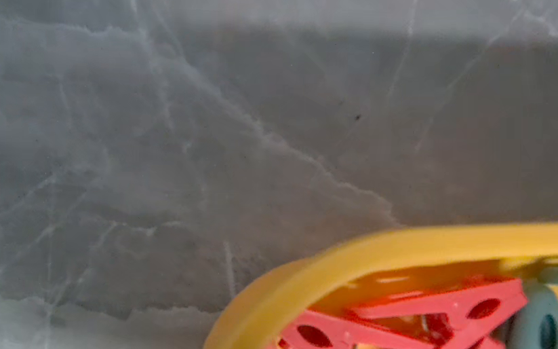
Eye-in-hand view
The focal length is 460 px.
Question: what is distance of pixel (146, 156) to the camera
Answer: Measured from the camera, pixel (146, 156) is 13.7 cm away.

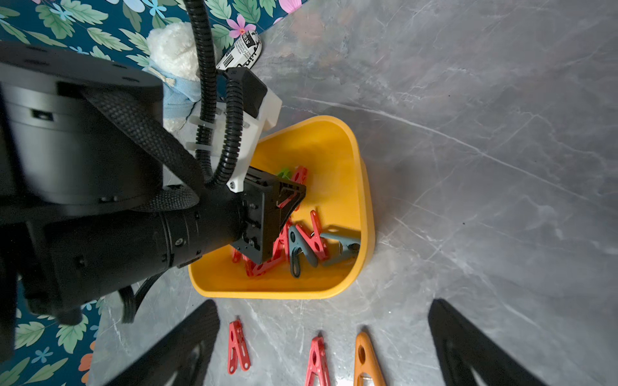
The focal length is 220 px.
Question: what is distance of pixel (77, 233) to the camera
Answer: Measured from the camera, pixel (77, 233) is 9.7 cm away.

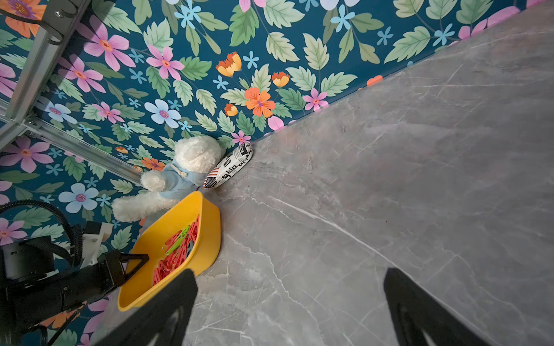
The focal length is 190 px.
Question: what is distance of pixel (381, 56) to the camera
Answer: Measured from the camera, pixel (381, 56) is 36.7 cm away.

